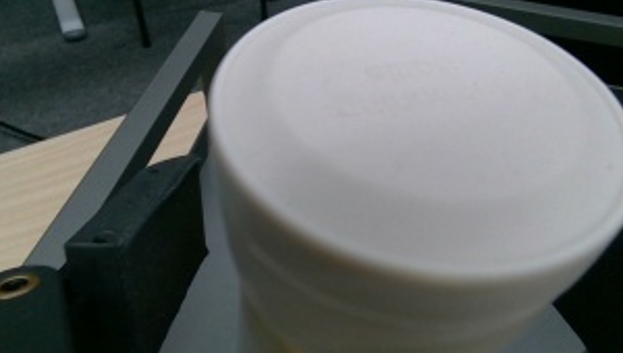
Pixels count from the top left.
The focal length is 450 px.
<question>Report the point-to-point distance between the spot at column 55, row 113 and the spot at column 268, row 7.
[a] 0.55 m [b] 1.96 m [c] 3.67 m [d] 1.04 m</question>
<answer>d</answer>
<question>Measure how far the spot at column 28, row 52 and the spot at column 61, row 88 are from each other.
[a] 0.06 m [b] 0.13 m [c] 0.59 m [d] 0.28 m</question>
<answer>d</answer>
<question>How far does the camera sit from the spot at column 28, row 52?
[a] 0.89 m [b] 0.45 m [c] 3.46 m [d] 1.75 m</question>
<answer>d</answer>
